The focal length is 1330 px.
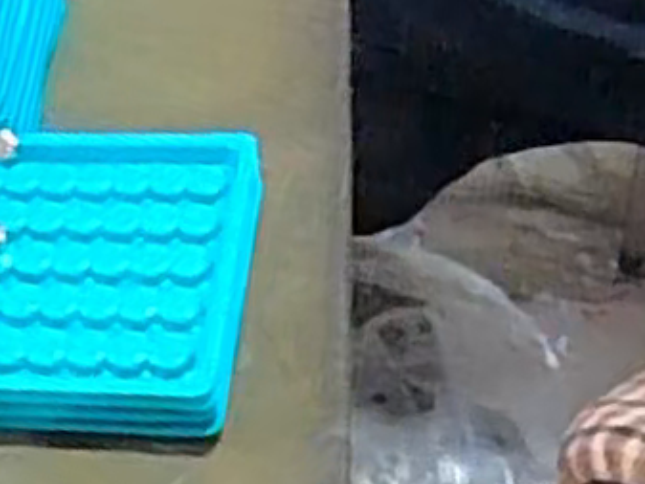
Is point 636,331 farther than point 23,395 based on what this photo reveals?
Yes

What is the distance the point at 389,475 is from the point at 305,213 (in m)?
0.612

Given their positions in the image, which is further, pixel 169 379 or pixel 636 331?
pixel 636 331

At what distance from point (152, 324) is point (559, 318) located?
888 mm

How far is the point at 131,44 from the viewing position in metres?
0.483

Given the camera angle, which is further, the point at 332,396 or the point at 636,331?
the point at 636,331

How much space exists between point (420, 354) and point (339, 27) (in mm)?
610

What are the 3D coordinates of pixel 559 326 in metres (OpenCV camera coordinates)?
(0.214, 0.076, 1.212)

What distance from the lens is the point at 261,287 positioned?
15.47 inches

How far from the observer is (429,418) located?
3.299 feet

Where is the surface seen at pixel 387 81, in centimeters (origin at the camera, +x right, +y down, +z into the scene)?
(3.6, -9.0, 74.7)

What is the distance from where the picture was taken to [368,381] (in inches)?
40.93

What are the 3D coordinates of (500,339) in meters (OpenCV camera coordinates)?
(0.139, 0.076, 1.052)

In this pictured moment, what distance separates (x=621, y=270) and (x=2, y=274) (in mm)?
943

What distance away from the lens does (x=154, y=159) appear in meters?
0.406

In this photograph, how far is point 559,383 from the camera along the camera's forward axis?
3.384 ft

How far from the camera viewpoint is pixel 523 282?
1277 millimetres

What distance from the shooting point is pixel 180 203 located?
395 millimetres

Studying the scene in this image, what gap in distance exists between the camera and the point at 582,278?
1.285 meters

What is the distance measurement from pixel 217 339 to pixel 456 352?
0.682 meters
